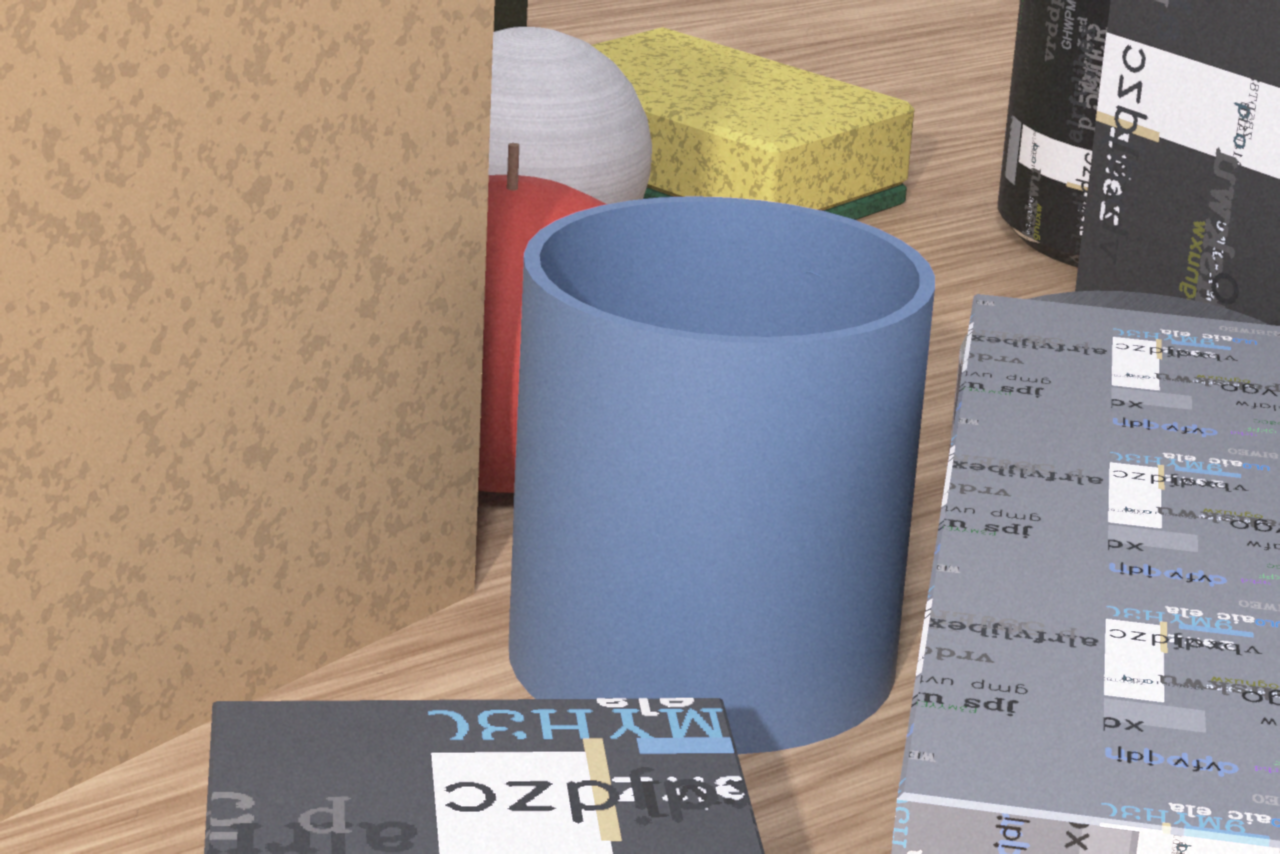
(1) How distant is the mug seen at (717, 460) from the point at (403, 385)? A rough figure will do.
Solution: Taking depth into account, the point at (403, 385) and the mug seen at (717, 460) are 75 mm apart.
(2) How distant is the point at (122, 456) from the point at (286, 836)? A rough figure will do.
Solution: Taking depth into account, the point at (286, 836) and the point at (122, 456) are 84 mm apart.
(3) How distant is the point at (60, 130) from the point at (797, 631)? A rough figure will do.
Solution: Taking depth into account, the point at (797, 631) and the point at (60, 130) are 167 mm apart.
(4) How distant is the point at (233, 176) from the point at (494, 36)? A rough figure will do.
Solution: Taking depth into account, the point at (494, 36) and the point at (233, 176) are 252 mm apart.
(5) If I'm looking through this camera, how far away is the mug seen at (717, 460)? A rough figure will do.
Solution: The estimated depth of the mug seen at (717, 460) from the camera is 521 mm.
(6) Tell me the distance from the viewpoint to the point at (233, 176). A rough figure will do.
Solution: Relative to the camera, the point at (233, 176) sits at a depth of 508 mm.
(7) Let me know the depth of the point at (797, 631). A rough figure will do.
Solution: The camera's distance to the point at (797, 631) comes out to 539 mm.
(8) Which one is closer up, the point at (403, 385) or the point at (60, 130)?
Solution: Between the point at (60, 130) and the point at (403, 385), the nearer to the camera turns out to be the point at (60, 130).
